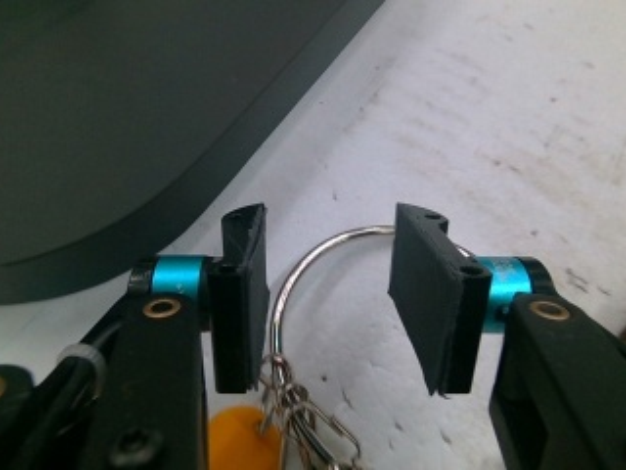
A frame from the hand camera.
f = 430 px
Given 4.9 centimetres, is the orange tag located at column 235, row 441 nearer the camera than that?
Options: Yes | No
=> No
